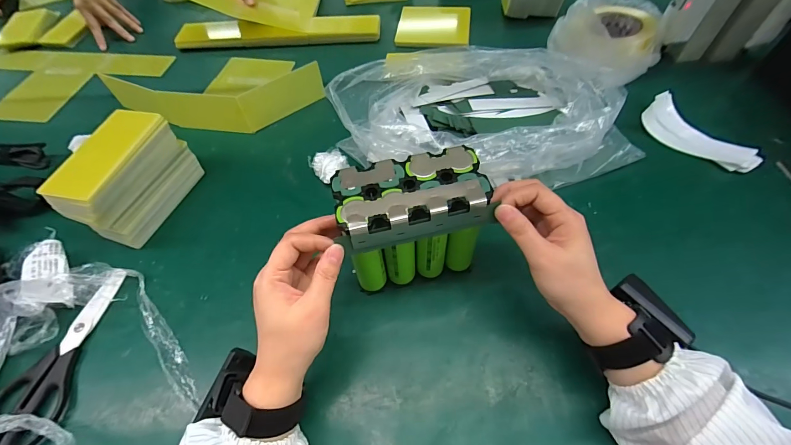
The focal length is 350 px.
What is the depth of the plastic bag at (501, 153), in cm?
48.0
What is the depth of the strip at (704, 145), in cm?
48.6
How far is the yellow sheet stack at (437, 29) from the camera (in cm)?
71.1
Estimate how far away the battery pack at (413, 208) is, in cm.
36.3
